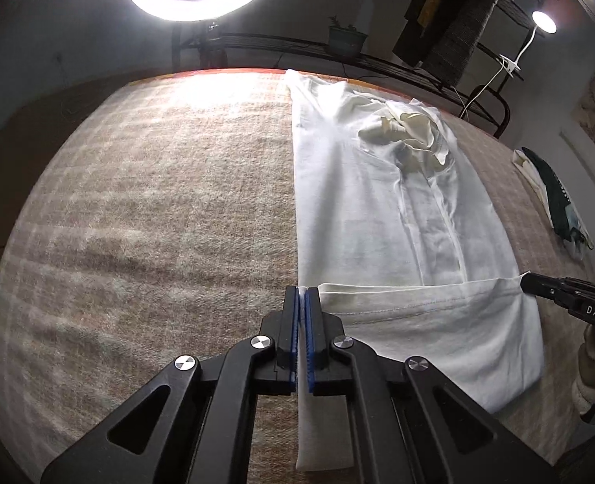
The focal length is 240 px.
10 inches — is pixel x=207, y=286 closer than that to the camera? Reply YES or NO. YES
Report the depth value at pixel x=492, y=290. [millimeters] 158 millimeters
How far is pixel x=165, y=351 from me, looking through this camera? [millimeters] 114 millimeters
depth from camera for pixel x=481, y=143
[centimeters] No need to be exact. 33 centimeters
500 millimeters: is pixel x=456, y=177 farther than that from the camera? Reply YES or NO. NO
